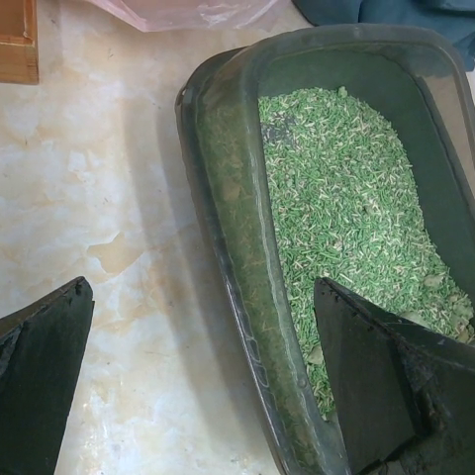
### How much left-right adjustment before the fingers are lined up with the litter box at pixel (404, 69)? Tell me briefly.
0.176 metres to the right, approximately.

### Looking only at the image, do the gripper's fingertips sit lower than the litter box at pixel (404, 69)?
Yes.

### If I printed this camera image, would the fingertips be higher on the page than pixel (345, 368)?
Yes.

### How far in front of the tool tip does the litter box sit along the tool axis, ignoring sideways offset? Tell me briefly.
About 0.251 metres, forward only.

